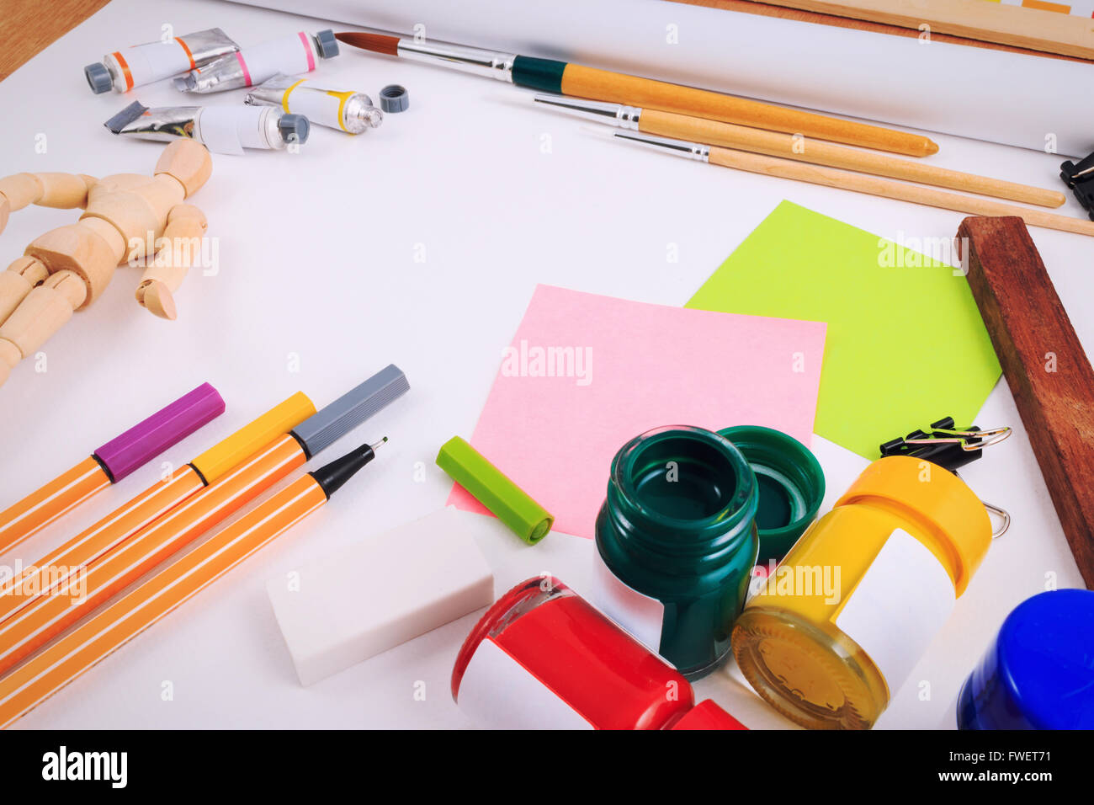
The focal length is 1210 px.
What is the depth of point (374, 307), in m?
0.333
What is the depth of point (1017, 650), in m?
0.218
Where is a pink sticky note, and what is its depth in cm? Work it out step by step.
Position in the image: (633, 390)
Edge pixels: (475, 429), (823, 341)
Apparent span = sqrt((823 - 475)^2 + (429 - 341)^2) = 359 px
Physical span ≈ 9.2 cm
Distance = focal length * physical span / apparent span = 1210 * 9.2 / 359 = 31.0 cm
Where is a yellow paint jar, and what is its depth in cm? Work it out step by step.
Position in the image: (863, 594)
Edge pixels: (773, 706), (955, 476)
Apparent span = sqrt((955 - 773)^2 + (706 - 476)^2) = 293 px
Physical span ≈ 5.7 cm
Distance = focal length * physical span / apparent span = 1210 * 5.7 / 293 = 23.5 cm
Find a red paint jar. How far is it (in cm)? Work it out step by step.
Position in the image: (568, 670)
Edge pixels: (465, 642), (743, 727)
Apparent span = sqrt((743 - 465)^2 + (727 - 642)^2) = 291 px
Physical span ≈ 5.5 cm
Distance = focal length * physical span / apparent span = 1210 * 5.5 / 291 = 22.9 cm
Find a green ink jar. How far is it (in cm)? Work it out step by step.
Position in the image: (677, 543)
Edge pixels: (677, 669), (679, 425)
Apparent span = sqrt((679 - 677)^2 + (669 - 425)^2) = 244 px
Physical span ≈ 4.7 cm
Distance = focal length * physical span / apparent span = 1210 * 4.7 / 244 = 23.3 cm
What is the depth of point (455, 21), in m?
0.417
